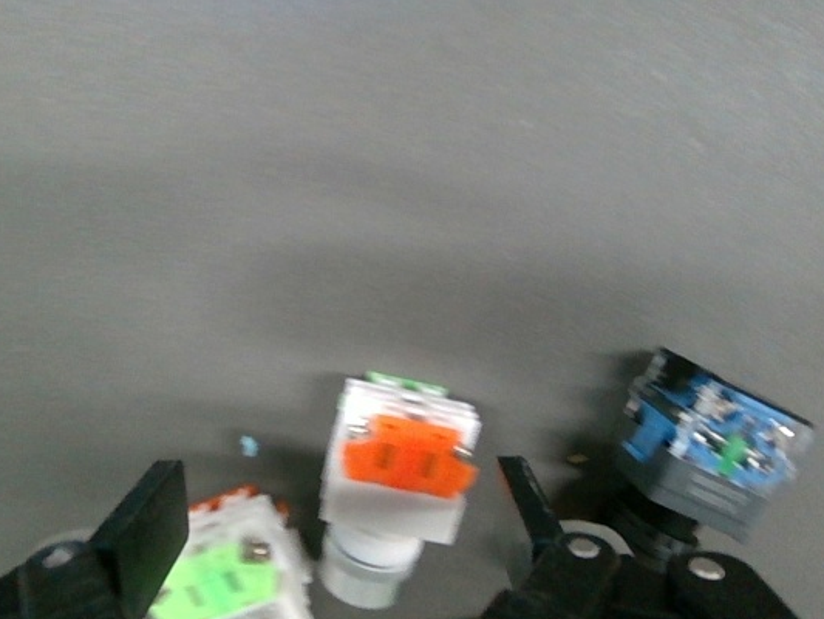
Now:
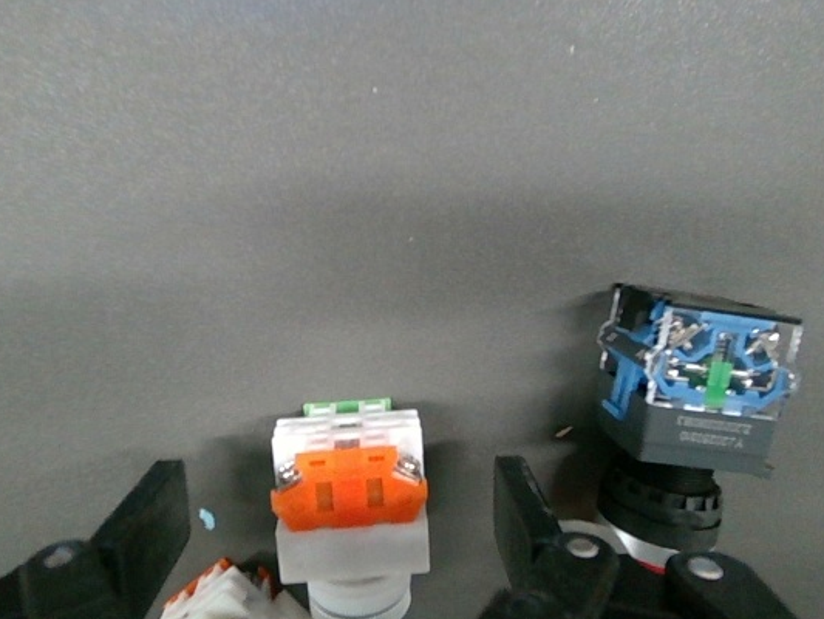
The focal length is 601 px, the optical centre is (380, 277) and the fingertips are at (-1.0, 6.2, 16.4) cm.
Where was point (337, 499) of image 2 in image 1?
[395, 461]
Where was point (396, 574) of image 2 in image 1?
[416, 538]
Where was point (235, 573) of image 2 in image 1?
[266, 500]
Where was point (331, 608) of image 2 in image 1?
[349, 551]
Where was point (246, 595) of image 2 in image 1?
[271, 521]
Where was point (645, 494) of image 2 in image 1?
[640, 528]
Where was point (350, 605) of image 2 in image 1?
[366, 553]
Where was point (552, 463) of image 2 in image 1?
[560, 481]
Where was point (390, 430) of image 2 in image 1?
[451, 416]
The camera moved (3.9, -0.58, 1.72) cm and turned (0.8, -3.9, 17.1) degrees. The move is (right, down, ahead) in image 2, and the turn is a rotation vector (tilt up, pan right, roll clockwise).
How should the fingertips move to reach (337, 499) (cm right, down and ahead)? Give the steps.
In image 1: (395, 461)
Lens distortion: small
Without the rotation = (395, 461) rotated by (-0.8, 3.9, -17.1) degrees = (491, 453)
Shift in x = 491 - 337 = 154 px
Pixels from centre = 491 - 380 = 111 px
Depth = (focal length * move right - pixels from centre * move ahead) / shift = (601 * 3.9 - 111 * 1.72) / 154 = (2343.9 - 190.92) / 154 = 2152.98 / 154 = 14.0 cm
Right of the camera = (x - centre x) * depth / focal length = (337 - 380) * 14.0 / 601 = -1.0 cm
Down from the camera = (y - centre y) * depth / focal length = (499 - 277) * 14.0 / 601 = 5.2 cm
Offset = (right, down, depth) - fingertips = (-1.0, 5.2, 14.0) - (-1.0, 6.2, 16.4) = (0.0, -1.0, -2.4) cm
Is that point where the fingertips would close? maybe
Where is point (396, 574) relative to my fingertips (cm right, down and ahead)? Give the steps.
In image 1: (416, 538)
Lens distortion: small
Without the rotation = (416, 538) rotated by (-0.8, 3.9, -17.1) degrees = (535, 522)
Shift in x = 535 - 396 = 139 px
Pixels from centre = 535 - 380 = 155 px
Depth = (focal length * move right - pixels from centre * move ahead) / shift = (601 * 3.9 - 155 * 1.72) / 139 = (2343.9 - 266.6) / 139 = 2077.3 / 139 = 14.9 cm
Right of the camera = (x - centre x) * depth / focal length = (396 - 380) * 14.9 / 601 = 0.4 cm
Down from the camera = (y - centre y) * depth / focal length = (574 - 277) * 14.9 / 601 = 7.4 cm
Offset = (right, down, depth) - fingertips = (0.4, 7.4, 14.9) - (-1.0, 6.2, 16.4) = (1.4, 1.2, -1.5) cm
Is that point where the fingertips would close? maybe
